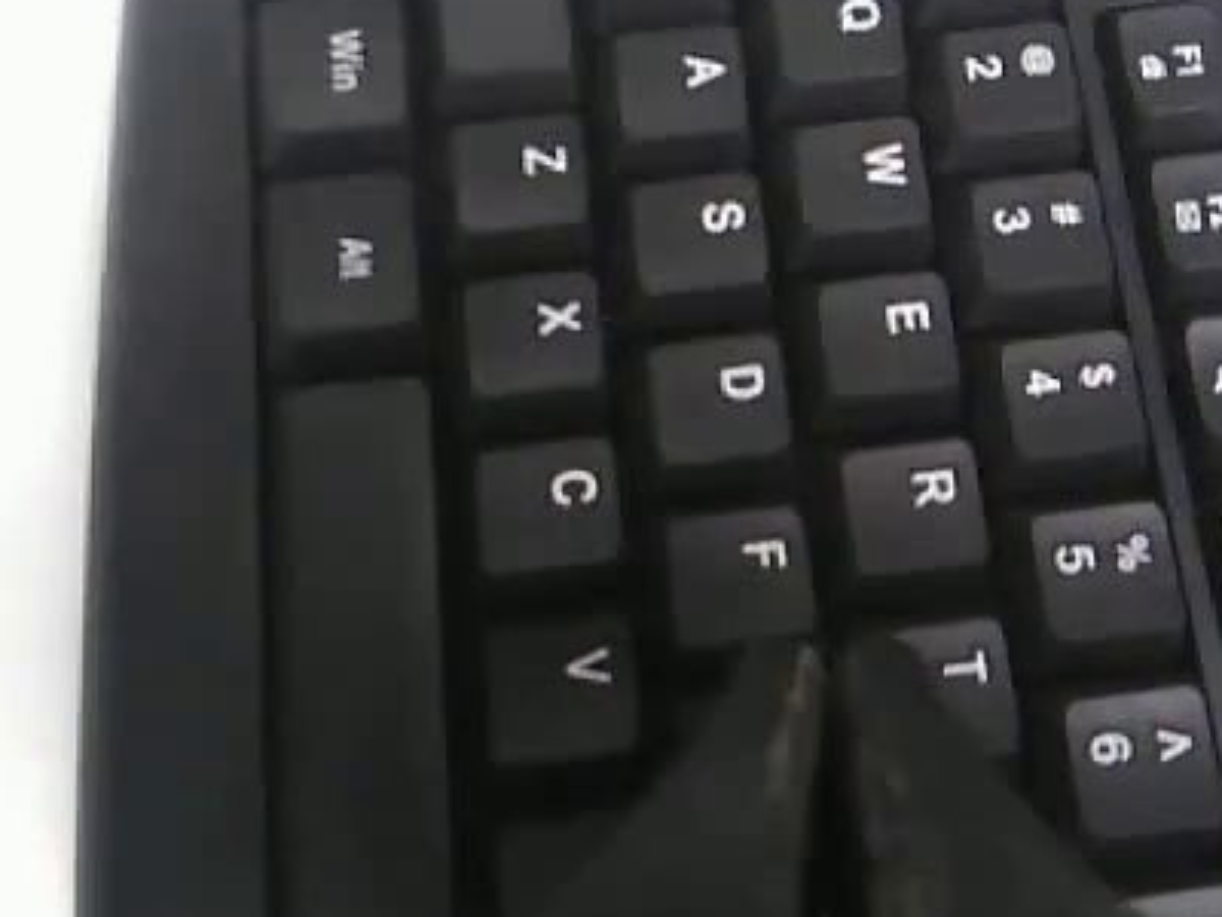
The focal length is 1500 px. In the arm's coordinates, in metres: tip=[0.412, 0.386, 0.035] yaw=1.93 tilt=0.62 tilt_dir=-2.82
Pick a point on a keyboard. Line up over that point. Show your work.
Keyboard: at (722, 200)
Going straight down, the gripper lands at: (811, 823)
Offset right in the image ~ -0.010 m
Offset up in the image ~ 0.067 m
Image right, in the arm's axes = (cos(yaw), sin(yaw)) = (cos(1.93), sin(1.93)) = (-0.352, 0.936)
Image up, in the arm's axes = (-sin(yaw), cos(yaw)) = (-0.936, -0.352)
Move = offset right * image right + offset up * image up = -0.010 * (-0.352, 0.936) + 0.067 * (-0.936, -0.352) = (-0.059, -0.033) m
New position = tip + move = (0.412, 0.386) + (-0.059, -0.033) = (0.353, 0.353) m
Distance to move = sqrt((-0.059)**2 + (-0.033)**2) = 0.068 m
Lined up before moving (within 0.02 m)? 0.068 >= 0.02, so no
